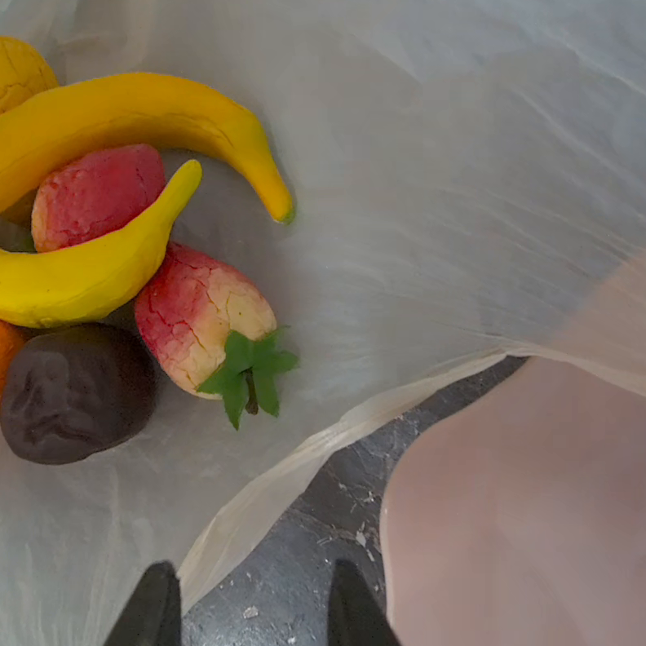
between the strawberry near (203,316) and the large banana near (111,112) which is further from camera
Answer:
the large banana
